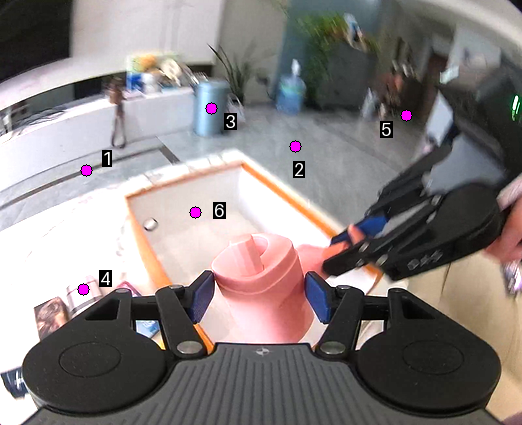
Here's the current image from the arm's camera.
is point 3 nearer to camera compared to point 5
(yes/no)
Yes
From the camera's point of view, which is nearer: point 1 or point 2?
Point 1
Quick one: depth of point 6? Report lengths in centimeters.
38.5 centimetres
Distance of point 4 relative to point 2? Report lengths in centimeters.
168.8 centimetres
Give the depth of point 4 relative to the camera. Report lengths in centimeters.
27.2 centimetres
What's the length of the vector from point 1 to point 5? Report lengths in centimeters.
504.3 centimetres
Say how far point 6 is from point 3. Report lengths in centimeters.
137.0 centimetres
